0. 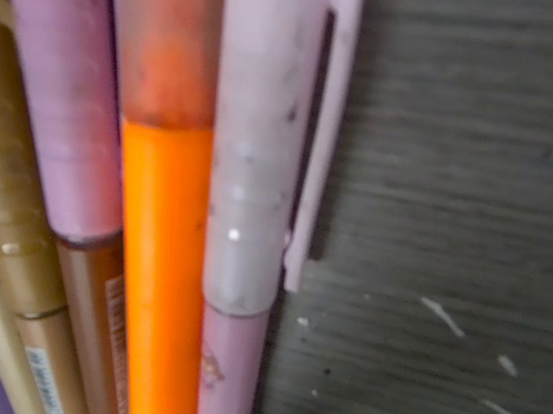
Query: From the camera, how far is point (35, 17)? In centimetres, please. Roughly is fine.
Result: about 7 centimetres
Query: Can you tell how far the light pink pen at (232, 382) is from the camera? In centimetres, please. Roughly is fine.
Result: about 7 centimetres
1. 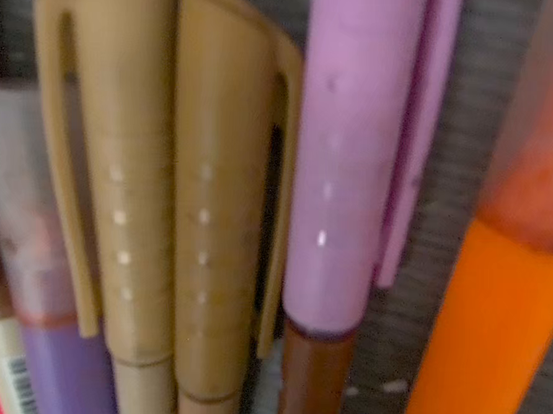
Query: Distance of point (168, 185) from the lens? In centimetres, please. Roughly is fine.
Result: about 6 centimetres
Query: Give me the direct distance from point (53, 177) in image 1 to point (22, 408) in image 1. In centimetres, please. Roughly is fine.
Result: about 5 centimetres
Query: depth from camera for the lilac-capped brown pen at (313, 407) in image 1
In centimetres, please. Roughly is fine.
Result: about 7 centimetres
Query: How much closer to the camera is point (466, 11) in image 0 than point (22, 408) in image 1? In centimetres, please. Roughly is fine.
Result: 3 centimetres
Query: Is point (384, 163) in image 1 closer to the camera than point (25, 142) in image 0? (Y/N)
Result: Y
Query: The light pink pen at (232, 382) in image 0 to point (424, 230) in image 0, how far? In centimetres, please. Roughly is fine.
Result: about 4 centimetres
